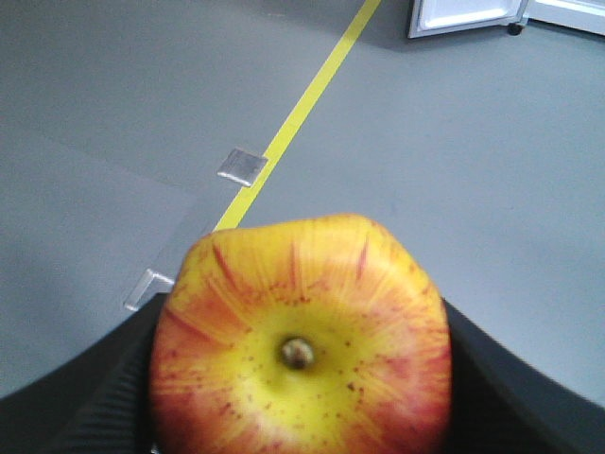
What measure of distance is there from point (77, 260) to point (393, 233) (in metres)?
0.854

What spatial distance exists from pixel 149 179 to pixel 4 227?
0.423 metres

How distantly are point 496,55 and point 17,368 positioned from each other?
1671mm

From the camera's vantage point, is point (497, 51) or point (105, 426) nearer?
point (105, 426)

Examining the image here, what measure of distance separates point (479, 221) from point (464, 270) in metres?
0.152

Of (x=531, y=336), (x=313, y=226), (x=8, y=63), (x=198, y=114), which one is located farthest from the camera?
(x=8, y=63)

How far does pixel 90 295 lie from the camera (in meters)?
1.212

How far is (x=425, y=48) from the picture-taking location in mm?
1619

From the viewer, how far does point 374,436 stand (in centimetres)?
9.2

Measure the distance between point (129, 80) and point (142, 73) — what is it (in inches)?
2.03

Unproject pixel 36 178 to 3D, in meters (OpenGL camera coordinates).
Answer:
(-0.809, 0.103, -1.431)

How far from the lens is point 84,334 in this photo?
1158 millimetres

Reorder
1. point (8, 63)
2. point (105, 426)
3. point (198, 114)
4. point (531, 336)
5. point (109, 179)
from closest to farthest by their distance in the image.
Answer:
point (105, 426), point (531, 336), point (109, 179), point (198, 114), point (8, 63)

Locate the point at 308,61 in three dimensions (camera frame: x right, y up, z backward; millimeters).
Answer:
(23, 528, -1631)

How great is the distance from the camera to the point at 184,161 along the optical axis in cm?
142.9

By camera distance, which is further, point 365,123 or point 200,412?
point 365,123

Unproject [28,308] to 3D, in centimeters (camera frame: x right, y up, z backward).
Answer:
(-70.0, -24.8, -120.5)

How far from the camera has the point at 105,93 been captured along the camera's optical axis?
63.53 inches

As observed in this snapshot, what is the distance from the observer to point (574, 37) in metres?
1.594

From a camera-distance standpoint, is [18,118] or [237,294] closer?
[237,294]

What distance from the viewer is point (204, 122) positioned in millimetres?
1509

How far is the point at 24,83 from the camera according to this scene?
1673 millimetres

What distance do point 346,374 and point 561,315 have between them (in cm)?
118.5
